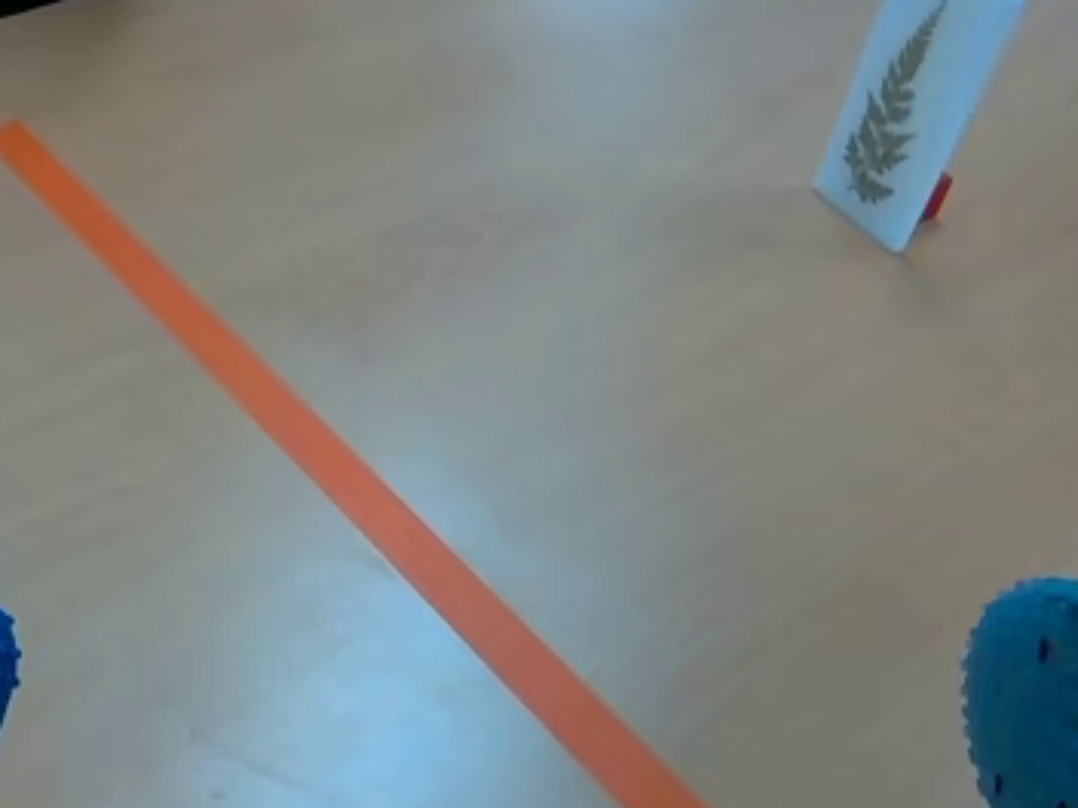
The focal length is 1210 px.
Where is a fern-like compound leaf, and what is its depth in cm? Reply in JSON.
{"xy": [898, 96], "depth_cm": 49.3}
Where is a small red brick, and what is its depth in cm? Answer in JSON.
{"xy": [935, 200], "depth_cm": 53.3}
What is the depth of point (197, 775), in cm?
35.0
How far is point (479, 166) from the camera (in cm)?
55.2
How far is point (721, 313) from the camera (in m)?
0.493
